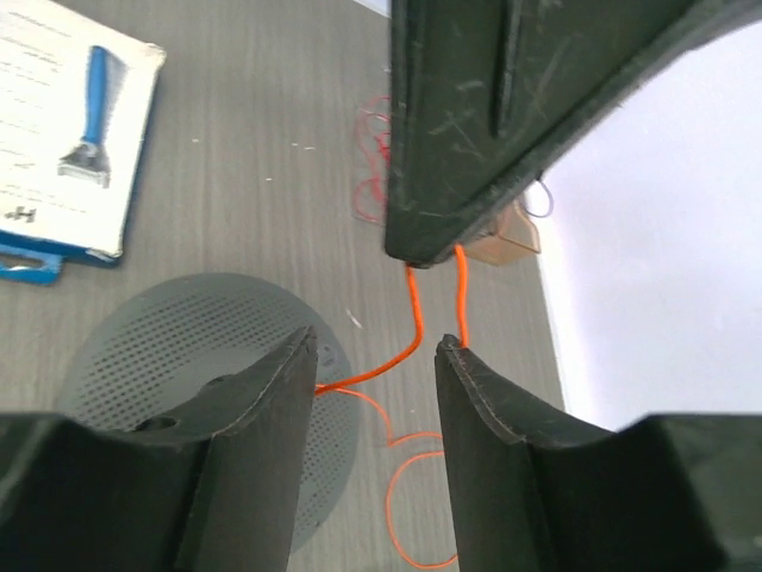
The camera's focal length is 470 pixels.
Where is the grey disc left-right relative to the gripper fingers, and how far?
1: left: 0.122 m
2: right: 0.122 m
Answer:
1: left: 0.122 m
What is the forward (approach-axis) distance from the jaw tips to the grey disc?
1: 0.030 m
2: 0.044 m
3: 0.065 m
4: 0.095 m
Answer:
4: 0.095 m
